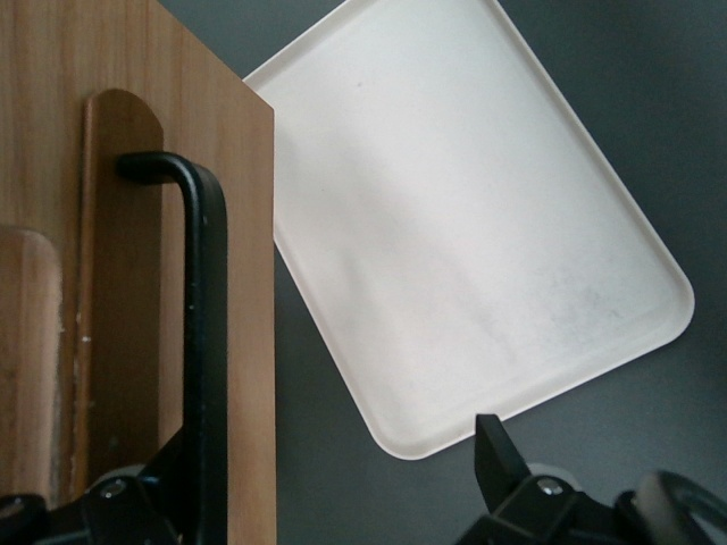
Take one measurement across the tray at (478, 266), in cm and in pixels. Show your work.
Physical span ≈ 27.3 cm
Opposite edges: (294, 278), (587, 131)
Span in the image = √((587 − 294)² + (278 − 131)²) = 328 px
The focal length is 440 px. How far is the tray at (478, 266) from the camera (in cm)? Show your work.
Depth = focal length × physical span / span in the image = 440 × 27.3 / 328 = 36.6 cm
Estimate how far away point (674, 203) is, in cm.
32.1
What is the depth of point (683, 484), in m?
0.098
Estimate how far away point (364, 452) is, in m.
0.383
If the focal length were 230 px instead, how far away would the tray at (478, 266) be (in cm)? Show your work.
Depth = focal length × physical span / span in the image = 230 × 27.3 / 328 = 19.1 cm
